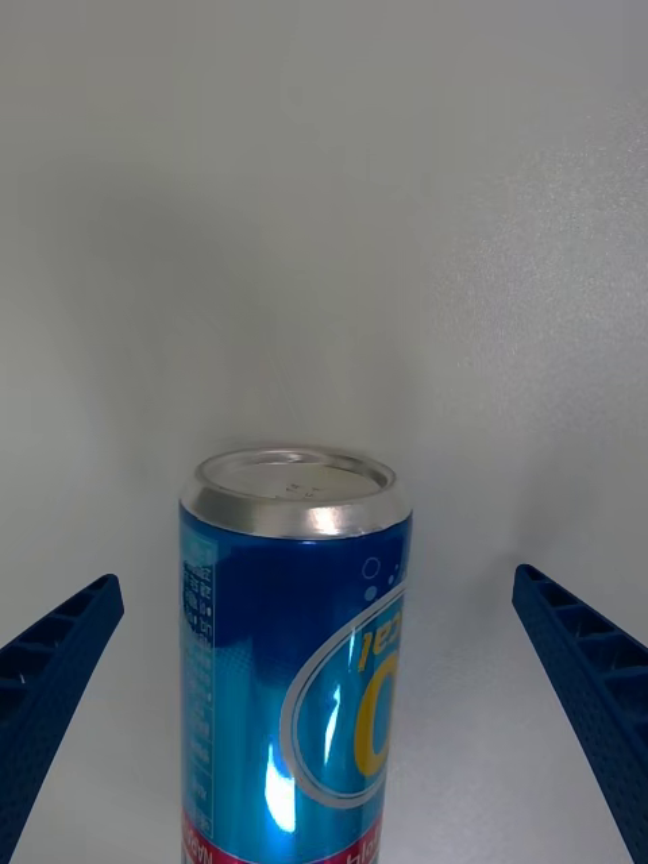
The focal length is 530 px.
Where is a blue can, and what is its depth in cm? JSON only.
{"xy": [293, 660], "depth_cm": 10.3}
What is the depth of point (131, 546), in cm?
16.3
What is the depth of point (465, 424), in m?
0.139
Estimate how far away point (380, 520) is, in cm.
10.6
